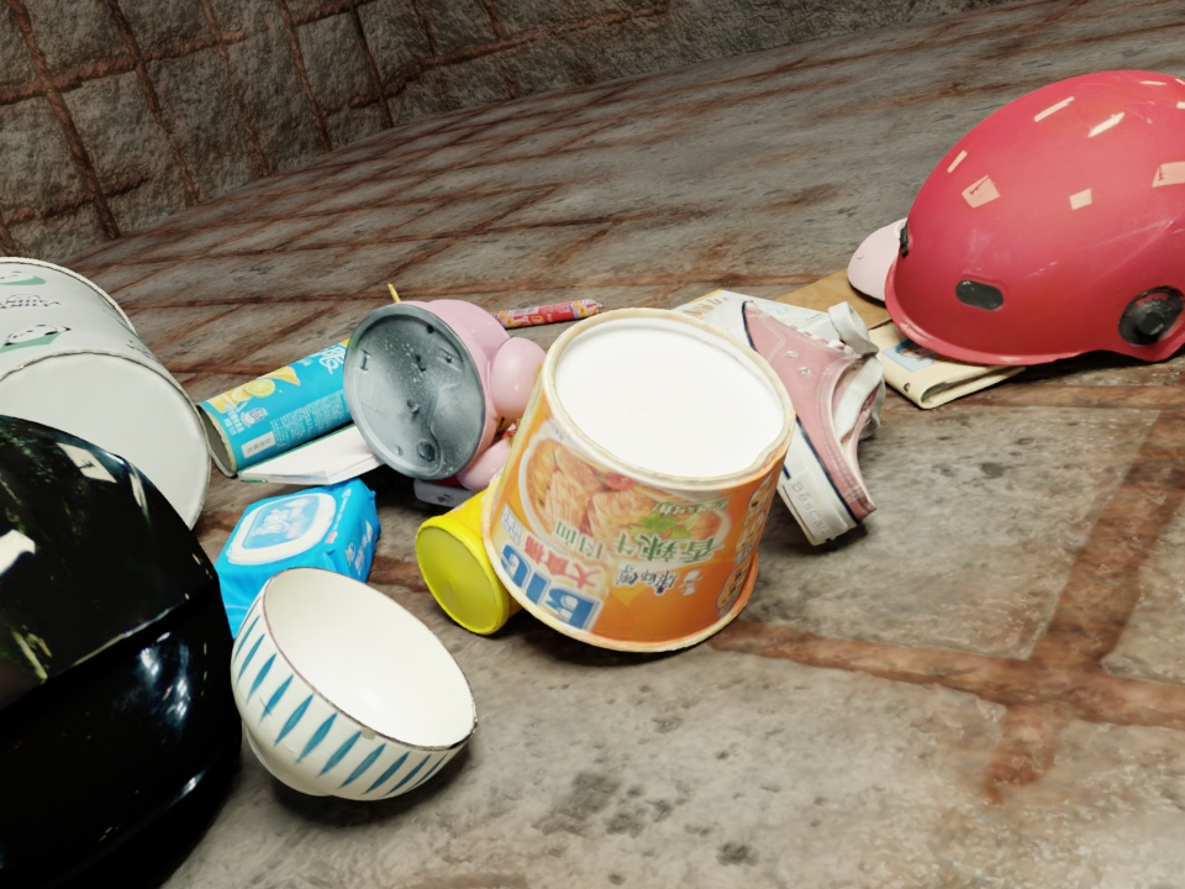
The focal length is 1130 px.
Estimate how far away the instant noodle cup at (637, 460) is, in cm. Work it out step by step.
Endpoints: (713, 326), (577, 640)
Physical size ≈ 17.2 cm
Size in pixels = √((713 − 577)² + (640 − 326)²) = 342 px
Distance from the camera = focal length × physical size ÷ size in pixels = 1130 × 17.2 ÷ 342 = 56.8 cm
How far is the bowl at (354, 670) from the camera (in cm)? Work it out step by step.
Endpoints: (232, 687), (470, 687)
Physical size ≈ 11.0 cm
Size in pixels = 470 − 232 = 238 px
Distance from the camera = focal length × physical size ÷ size in pixels = 1130 × 11.0 ÷ 238 = 52.2 cm
